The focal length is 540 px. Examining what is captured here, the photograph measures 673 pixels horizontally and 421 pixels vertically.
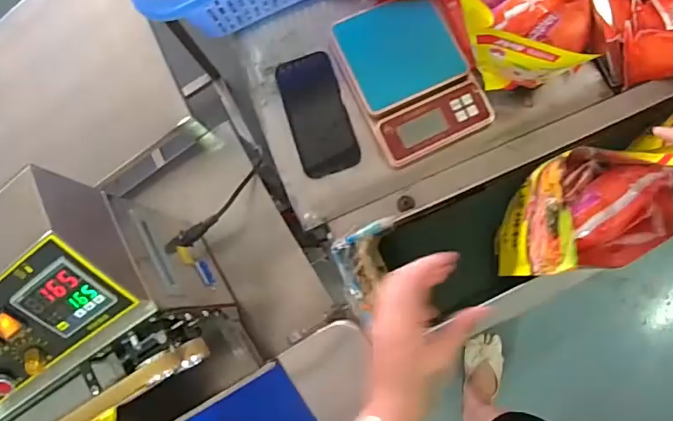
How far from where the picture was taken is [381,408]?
0.416 m

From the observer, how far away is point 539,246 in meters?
0.526

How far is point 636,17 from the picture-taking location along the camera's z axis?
0.668 metres

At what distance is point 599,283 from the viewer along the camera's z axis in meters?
1.230

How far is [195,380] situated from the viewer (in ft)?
2.348

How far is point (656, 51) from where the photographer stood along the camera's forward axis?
2.050 feet

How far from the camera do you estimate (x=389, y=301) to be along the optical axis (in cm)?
43.0

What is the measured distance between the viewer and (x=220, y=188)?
0.828 metres
